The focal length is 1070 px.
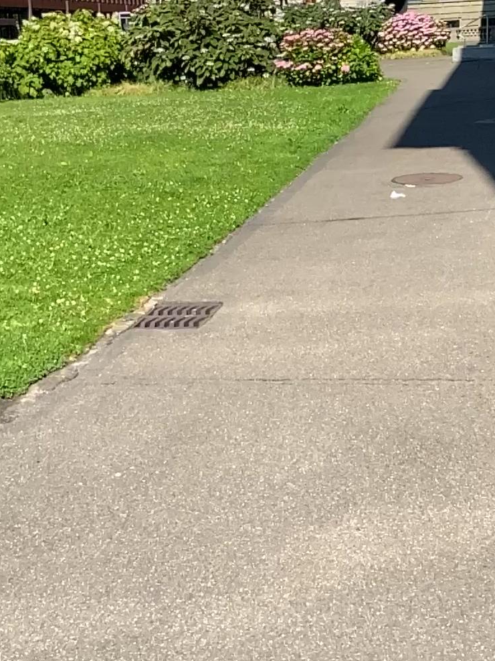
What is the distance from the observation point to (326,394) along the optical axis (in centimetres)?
435

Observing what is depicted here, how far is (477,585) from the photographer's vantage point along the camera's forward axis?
9.37ft

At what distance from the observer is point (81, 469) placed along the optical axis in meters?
3.84

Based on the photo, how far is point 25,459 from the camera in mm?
3967

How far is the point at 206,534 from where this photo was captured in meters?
3.28

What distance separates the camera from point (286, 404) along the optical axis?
14.1ft

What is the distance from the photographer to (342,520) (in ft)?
10.8
